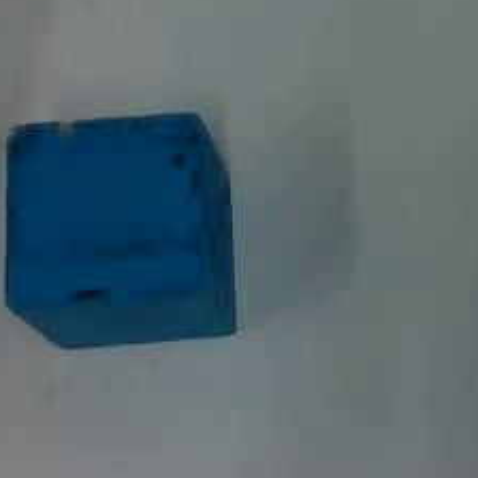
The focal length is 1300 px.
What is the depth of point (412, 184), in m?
0.387
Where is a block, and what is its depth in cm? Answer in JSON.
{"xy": [120, 233], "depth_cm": 33.0}
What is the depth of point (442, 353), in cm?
37.0
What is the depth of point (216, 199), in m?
0.359
